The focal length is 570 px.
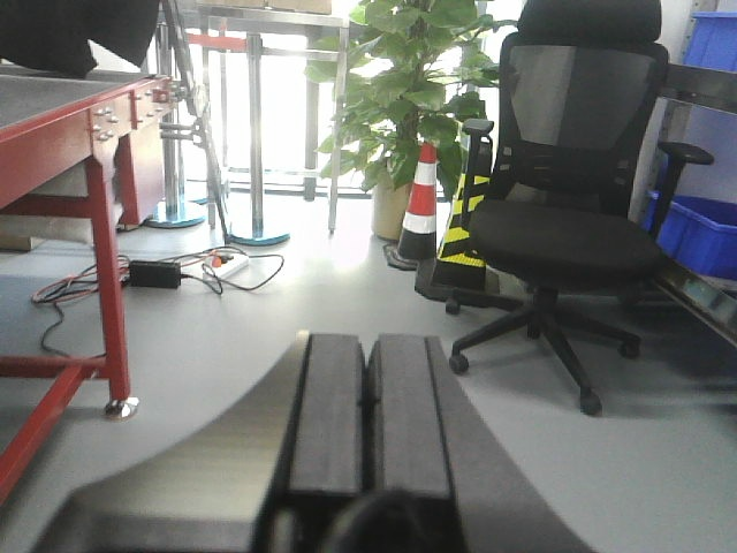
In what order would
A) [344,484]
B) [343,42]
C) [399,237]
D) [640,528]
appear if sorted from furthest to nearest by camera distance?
[399,237] > [343,42] > [640,528] > [344,484]

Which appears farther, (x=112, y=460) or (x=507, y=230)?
(x=507, y=230)

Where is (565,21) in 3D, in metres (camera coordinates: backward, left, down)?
(-1.679, -0.615, -0.664)

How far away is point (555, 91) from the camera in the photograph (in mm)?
1757

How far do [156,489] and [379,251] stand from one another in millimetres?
2443

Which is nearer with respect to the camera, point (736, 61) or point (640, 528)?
point (640, 528)

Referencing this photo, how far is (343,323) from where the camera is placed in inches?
75.19

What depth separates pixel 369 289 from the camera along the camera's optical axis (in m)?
2.16

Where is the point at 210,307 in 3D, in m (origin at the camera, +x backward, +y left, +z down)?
(-1.947, 0.497, 0.200)

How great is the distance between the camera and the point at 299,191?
320.4 centimetres

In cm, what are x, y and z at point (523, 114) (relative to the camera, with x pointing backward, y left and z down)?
(-180.5, -52.9, -42.2)

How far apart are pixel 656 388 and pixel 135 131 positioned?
1624 mm

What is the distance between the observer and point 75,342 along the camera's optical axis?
1690 millimetres

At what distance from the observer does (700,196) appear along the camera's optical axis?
2030 millimetres

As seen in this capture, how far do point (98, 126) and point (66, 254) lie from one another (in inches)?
50.42

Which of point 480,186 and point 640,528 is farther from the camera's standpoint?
point 480,186

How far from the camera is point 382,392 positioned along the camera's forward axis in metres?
0.10

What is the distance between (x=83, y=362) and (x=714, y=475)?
1547 millimetres

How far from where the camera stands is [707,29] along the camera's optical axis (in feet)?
5.21

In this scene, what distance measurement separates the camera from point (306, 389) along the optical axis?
0.314 feet

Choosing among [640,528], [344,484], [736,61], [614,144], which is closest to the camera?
[344,484]

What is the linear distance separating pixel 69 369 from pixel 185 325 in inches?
18.89

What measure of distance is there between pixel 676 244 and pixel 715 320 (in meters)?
0.29
